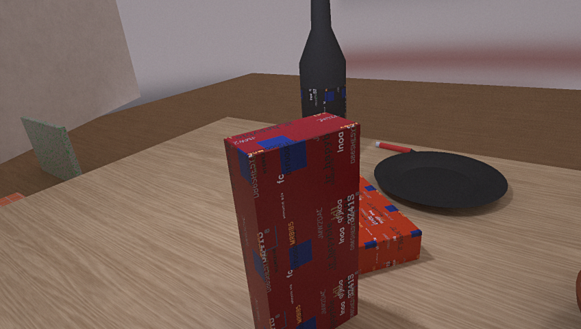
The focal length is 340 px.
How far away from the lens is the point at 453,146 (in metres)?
2.648

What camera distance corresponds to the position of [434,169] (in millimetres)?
573

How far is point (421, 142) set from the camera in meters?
2.770

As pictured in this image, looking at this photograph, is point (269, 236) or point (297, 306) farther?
point (297, 306)

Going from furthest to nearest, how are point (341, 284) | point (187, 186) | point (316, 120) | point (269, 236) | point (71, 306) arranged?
point (187, 186)
point (71, 306)
point (341, 284)
point (316, 120)
point (269, 236)

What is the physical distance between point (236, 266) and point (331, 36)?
1.186 ft

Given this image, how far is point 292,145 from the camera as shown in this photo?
218 millimetres

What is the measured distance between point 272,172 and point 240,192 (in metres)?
0.035

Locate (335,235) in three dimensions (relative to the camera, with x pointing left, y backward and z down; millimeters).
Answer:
(-36, -268, 56)

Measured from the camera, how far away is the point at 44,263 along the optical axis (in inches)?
16.84

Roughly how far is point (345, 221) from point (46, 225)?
476 mm

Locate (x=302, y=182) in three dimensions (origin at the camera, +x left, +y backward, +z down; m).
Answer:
(-0.008, -0.232, 0.012)

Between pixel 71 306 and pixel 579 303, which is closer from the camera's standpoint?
pixel 579 303

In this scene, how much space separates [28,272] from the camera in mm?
414

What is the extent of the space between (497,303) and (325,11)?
43.0cm

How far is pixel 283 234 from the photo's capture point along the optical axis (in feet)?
0.783

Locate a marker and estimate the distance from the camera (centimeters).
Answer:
[393,147], 65.9 centimeters

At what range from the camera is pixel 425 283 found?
35.2cm

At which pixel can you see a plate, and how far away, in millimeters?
(440, 179), 541 millimeters

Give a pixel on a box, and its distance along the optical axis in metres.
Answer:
[299, 220], 0.242 metres
